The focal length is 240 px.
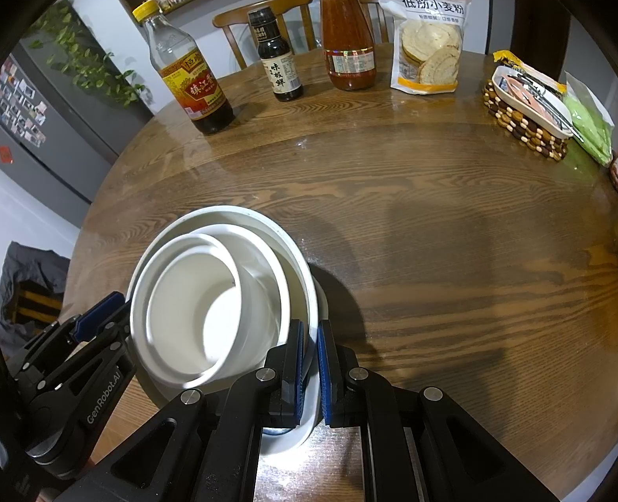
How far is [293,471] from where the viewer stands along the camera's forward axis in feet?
0.416

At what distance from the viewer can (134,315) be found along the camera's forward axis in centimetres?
11.6

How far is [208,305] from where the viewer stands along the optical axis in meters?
0.159

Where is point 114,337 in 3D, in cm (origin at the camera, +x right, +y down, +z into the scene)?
(-11.2, 4.8, 9.9)

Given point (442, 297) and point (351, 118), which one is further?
point (351, 118)

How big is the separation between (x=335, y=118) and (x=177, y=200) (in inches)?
8.77

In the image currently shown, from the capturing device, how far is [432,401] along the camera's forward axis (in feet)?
0.194

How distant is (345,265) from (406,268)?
49 mm

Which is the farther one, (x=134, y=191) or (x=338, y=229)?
(x=134, y=191)

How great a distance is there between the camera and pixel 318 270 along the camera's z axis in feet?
0.632

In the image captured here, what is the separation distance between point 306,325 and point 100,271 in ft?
1.126

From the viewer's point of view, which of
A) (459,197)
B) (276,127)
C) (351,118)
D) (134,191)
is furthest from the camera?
(134,191)

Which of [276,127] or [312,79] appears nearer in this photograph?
[276,127]

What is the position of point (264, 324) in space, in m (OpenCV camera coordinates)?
(-0.022, 0.036, 0.116)

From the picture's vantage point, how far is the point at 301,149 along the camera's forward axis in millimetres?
256

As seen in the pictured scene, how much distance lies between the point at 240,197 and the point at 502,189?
0.910ft

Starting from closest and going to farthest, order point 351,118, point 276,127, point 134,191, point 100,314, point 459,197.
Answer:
1. point 100,314
2. point 459,197
3. point 351,118
4. point 276,127
5. point 134,191

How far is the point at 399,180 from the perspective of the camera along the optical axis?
0.213m

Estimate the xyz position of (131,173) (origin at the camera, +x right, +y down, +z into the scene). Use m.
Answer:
(-0.329, -0.150, 0.347)

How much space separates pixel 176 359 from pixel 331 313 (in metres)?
0.115

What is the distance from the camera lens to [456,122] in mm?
234

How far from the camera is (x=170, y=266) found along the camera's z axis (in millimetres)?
133

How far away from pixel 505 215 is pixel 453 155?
86 millimetres
